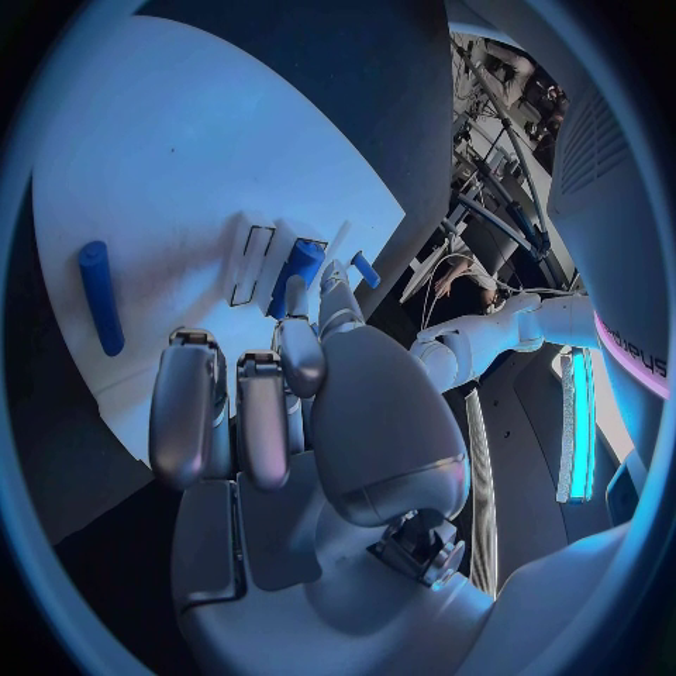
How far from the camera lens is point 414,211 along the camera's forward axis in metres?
0.31

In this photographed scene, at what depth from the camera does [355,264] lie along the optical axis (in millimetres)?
242

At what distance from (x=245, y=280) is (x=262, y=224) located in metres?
0.04

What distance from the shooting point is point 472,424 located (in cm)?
232.1

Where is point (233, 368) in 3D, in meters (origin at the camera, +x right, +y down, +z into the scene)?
(-0.119, 0.029, 0.208)

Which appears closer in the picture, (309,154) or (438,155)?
(309,154)

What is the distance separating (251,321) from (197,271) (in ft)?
0.28

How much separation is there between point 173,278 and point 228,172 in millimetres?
57

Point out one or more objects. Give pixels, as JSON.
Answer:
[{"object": "blue rod", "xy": [100, 296]}]

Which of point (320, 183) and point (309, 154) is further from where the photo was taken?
point (320, 183)

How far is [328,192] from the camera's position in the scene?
135 mm

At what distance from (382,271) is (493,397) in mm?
2983

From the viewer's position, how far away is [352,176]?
140 mm

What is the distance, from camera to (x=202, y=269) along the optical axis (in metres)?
0.10

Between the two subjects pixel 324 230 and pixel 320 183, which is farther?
pixel 324 230

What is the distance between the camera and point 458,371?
330 millimetres

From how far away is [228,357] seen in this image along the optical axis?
18.6cm

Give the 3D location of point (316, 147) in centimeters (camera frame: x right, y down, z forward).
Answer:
(-1.1, -9.7, 9.7)
